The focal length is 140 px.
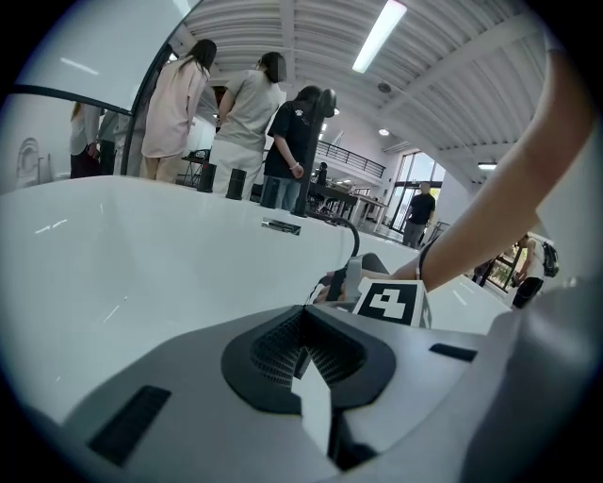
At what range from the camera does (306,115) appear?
0.773m

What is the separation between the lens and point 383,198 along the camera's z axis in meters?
4.707

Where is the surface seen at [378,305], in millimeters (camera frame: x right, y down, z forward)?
(74, 64, 122)

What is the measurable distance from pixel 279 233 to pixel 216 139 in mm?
819

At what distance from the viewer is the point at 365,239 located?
16.72 inches

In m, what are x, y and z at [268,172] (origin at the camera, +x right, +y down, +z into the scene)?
(-0.227, -0.467, 0.913)

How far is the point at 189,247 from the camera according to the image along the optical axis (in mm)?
338

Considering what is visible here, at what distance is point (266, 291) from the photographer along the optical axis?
1.280 feet

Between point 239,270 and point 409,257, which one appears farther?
point 409,257

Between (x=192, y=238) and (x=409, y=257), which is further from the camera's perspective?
(x=409, y=257)

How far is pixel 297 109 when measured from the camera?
73.4cm

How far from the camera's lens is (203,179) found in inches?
13.33

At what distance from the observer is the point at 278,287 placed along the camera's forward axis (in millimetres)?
395

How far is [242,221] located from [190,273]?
0.726ft

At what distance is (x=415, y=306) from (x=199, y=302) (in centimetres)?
50.5

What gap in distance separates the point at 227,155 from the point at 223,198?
1.944 ft

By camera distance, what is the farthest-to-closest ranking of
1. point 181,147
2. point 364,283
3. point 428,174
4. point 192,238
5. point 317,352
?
point 428,174 → point 181,147 → point 192,238 → point 364,283 → point 317,352

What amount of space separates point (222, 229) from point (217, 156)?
26.34 inches

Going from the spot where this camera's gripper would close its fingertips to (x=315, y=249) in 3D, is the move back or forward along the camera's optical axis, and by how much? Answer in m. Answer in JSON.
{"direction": "forward", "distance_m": 0.290}

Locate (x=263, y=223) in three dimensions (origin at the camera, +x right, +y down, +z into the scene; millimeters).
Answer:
(-102, -44, 367)

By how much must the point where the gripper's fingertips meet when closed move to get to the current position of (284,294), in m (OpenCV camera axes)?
(-0.061, 0.108, 0.291)

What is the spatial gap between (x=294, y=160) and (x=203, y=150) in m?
1.491

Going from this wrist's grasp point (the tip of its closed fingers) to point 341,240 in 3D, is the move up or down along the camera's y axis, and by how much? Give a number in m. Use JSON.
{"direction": "up", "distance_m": 0.053}

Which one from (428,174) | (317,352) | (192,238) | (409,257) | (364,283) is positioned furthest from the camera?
(428,174)

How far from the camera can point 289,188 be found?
103.0cm

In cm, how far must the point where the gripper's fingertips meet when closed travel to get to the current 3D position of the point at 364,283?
8.0
